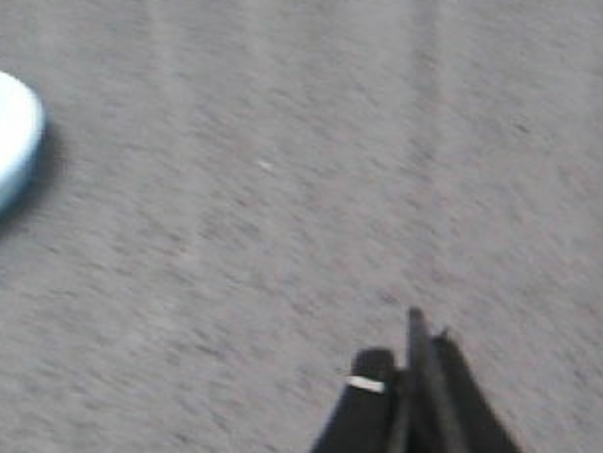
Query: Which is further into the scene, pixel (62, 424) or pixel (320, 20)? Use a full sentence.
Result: Between pixel (62, 424) and pixel (320, 20), the one lying at greater depth is pixel (320, 20).
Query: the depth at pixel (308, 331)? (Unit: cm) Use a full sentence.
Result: Pixel (308, 331) is at a depth of 32.8 centimetres.
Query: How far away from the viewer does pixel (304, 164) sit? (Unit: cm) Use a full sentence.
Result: Relative to the camera, pixel (304, 164) sits at a depth of 41.6 centimetres.
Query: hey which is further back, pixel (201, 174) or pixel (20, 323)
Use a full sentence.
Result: As for pixel (201, 174) and pixel (20, 323), the farther away is pixel (201, 174).
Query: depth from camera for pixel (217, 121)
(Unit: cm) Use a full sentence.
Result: From the viewpoint of this photo, pixel (217, 121) is 45.4 centimetres away.
